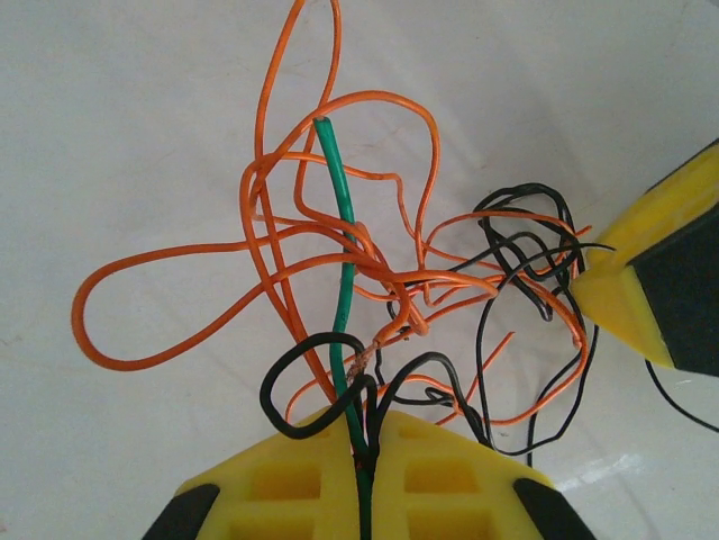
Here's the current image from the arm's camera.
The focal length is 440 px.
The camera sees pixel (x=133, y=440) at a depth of 174 millimetres.
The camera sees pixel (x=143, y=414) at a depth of 176 millimetres.
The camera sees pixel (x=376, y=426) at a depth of 81 millimetres.
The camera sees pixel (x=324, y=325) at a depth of 185 millimetres.
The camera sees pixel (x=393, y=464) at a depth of 69 millimetres.
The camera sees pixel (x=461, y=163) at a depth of 198 millimetres.
